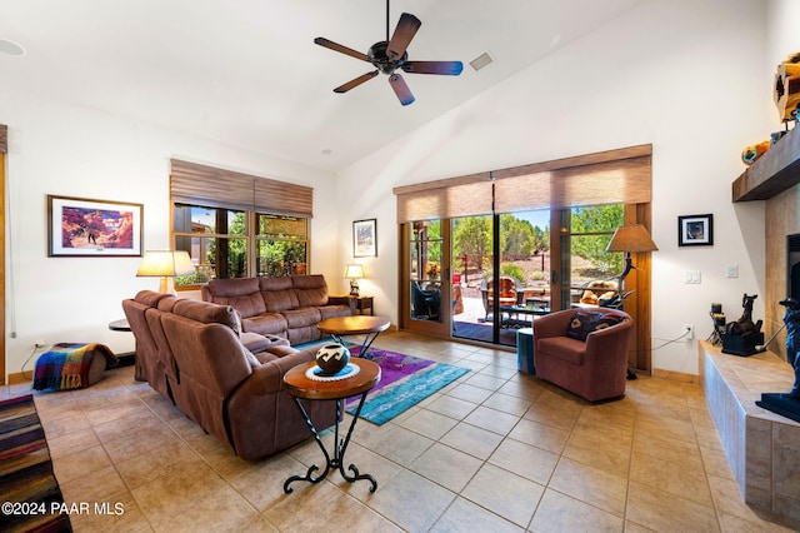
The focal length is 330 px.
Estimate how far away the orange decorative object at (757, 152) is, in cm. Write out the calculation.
Edges: (742, 162), (768, 140)
True size ~ 29.7 cm
Size in the image = sqrt((768 - 742)**2 + (162 - 140)**2) = 34 px
Distance = focal length * true size / size in the image = 330 * 29.7 / 34 = 288.3 cm
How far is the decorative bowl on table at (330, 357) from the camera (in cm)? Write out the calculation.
Edges: (315, 357), (350, 357)
True size ~ 19.2 cm
Size in the image = 350 - 315 = 35 px
Distance = focal length * true size / size in the image = 330 * 19.2 / 35 = 181.0 cm
